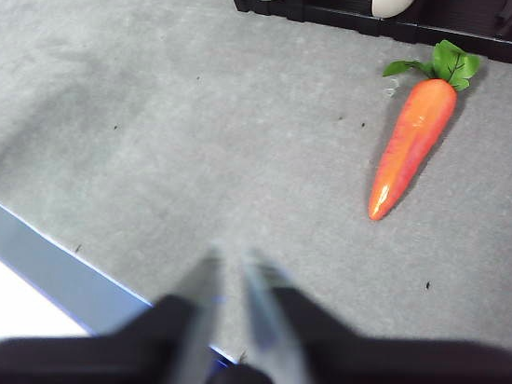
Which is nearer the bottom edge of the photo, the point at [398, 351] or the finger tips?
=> the point at [398, 351]
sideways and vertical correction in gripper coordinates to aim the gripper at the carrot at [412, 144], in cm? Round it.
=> 16 right; 4 down
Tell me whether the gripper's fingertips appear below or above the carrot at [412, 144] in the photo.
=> below
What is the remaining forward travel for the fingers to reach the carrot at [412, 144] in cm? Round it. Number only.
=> 24
